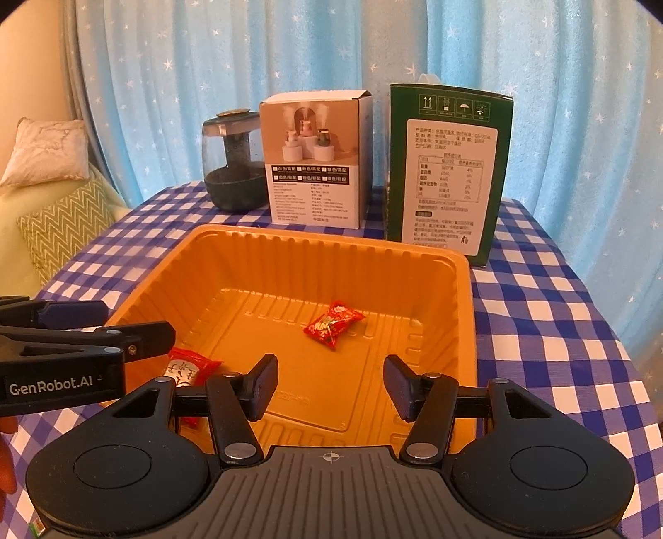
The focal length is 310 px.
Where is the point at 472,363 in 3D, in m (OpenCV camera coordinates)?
(0.087, 0.047, 0.173)

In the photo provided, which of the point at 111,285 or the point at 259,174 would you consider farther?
the point at 259,174

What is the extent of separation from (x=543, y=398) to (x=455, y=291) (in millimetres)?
130

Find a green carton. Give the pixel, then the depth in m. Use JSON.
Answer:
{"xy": [448, 174], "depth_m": 0.289}

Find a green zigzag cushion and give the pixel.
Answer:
(62,228)

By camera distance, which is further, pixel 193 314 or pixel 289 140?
pixel 289 140

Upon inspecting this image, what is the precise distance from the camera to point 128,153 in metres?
1.01

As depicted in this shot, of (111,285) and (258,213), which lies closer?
(111,285)

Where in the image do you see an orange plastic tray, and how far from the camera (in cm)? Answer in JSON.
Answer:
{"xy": [315, 249], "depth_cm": 28.2}

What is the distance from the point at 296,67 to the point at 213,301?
0.58m

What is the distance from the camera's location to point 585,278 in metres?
0.57

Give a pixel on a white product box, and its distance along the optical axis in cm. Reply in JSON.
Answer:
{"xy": [315, 162], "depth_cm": 39.0}

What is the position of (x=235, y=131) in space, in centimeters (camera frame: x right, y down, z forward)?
(-15.2, -24.7, 43.3)

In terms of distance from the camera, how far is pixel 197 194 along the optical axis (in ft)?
1.96

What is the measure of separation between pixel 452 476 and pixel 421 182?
29.9 cm

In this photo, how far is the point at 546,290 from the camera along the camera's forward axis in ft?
1.01

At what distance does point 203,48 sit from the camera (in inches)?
24.21

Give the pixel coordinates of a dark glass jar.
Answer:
(234,160)

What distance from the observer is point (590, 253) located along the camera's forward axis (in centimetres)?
52.9

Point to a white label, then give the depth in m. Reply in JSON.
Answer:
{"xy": [187, 369], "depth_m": 0.220}

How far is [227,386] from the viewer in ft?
0.28

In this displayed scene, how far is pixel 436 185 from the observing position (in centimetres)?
29.9

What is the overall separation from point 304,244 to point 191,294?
0.13 metres
